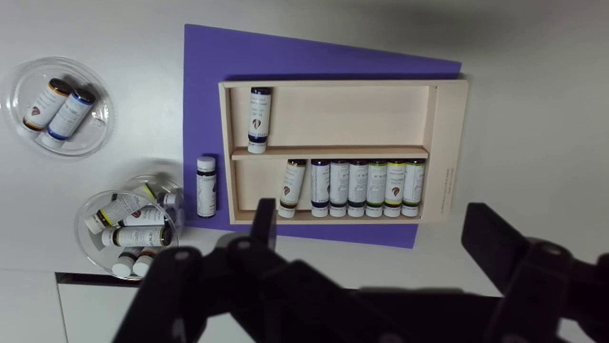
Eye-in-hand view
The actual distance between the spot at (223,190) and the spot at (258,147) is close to 8.4 centimetres.
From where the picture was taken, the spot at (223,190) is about 46.0 centimetres away.
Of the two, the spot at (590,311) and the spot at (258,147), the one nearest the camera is the spot at (590,311).
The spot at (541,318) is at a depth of 7.7 centimetres.
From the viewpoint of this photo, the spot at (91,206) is 40.3 centimetres away.
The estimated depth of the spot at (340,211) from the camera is 45.6 centimetres.
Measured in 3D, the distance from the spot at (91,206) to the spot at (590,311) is 44.6 centimetres.
